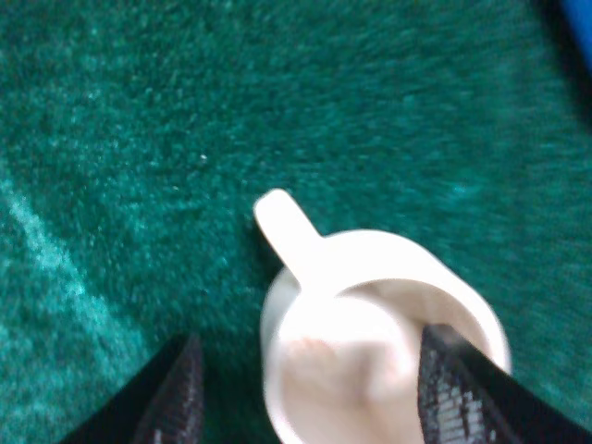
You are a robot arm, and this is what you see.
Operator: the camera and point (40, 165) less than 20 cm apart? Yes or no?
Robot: Yes
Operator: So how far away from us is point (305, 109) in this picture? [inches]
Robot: 5.7 in
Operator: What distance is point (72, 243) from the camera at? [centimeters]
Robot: 14.8 cm
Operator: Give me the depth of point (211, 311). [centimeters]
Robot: 15.6 cm
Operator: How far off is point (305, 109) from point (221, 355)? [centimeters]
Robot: 7.2 cm
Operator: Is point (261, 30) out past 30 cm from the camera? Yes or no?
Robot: No
